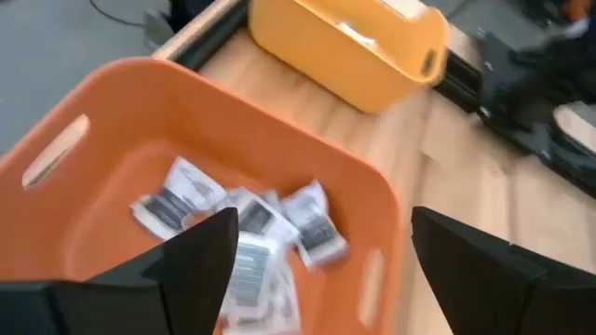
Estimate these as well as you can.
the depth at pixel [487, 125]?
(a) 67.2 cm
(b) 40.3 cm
(b)

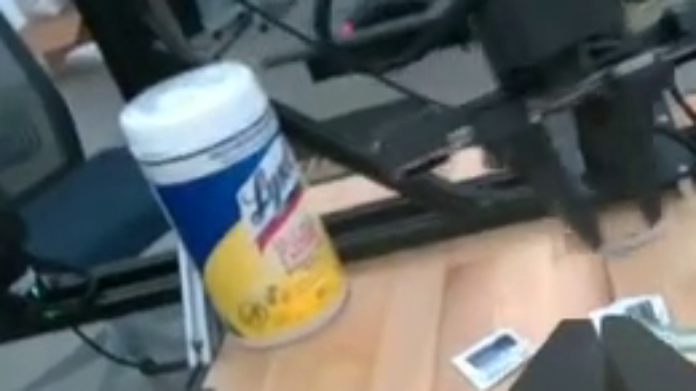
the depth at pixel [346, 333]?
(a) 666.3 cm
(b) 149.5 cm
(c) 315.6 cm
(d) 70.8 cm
(d)

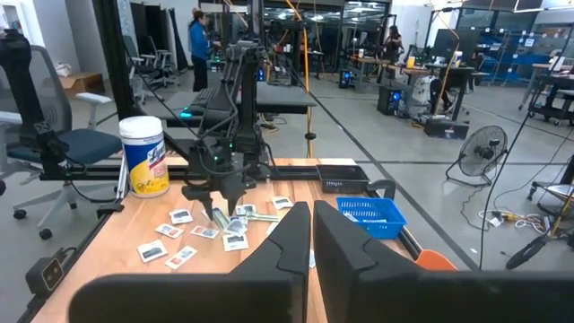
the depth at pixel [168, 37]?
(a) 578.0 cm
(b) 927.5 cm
(a)

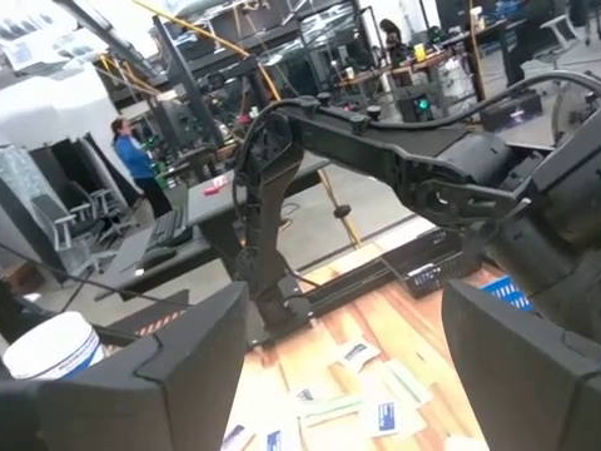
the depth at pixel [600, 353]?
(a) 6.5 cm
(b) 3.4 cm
(a)

